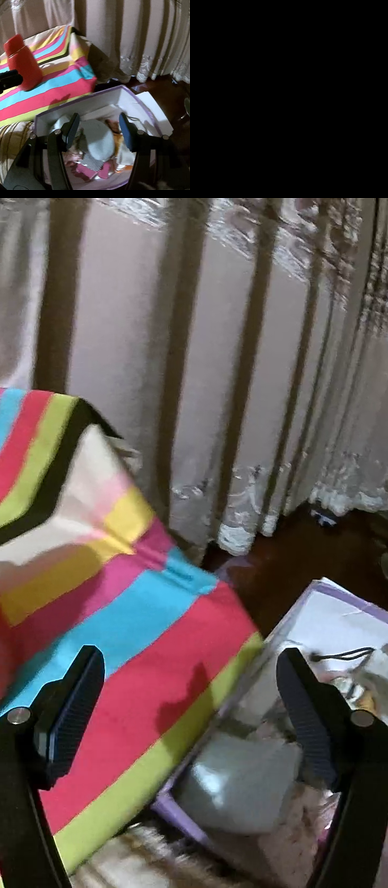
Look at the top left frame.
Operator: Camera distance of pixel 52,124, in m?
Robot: 0.277 meters, roughly.
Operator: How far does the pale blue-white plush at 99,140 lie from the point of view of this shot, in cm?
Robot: That's 20.9 centimeters.
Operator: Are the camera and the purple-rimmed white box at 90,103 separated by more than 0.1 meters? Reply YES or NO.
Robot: YES
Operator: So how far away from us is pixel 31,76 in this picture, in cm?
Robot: Maybe 28.0 centimeters.
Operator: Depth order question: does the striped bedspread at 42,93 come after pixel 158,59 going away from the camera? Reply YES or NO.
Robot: NO
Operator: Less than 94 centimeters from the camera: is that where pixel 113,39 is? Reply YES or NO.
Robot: YES
